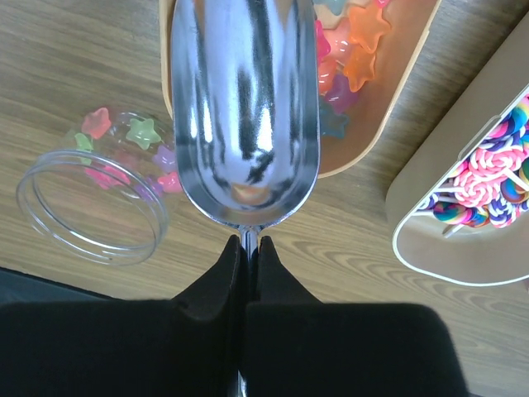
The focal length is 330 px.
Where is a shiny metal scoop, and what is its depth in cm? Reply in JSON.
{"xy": [245, 72], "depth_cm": 9.3}
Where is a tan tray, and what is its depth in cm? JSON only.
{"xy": [485, 256], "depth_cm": 22.5}
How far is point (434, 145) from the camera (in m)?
0.18
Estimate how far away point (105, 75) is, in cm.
19.2
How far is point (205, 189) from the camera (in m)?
0.11
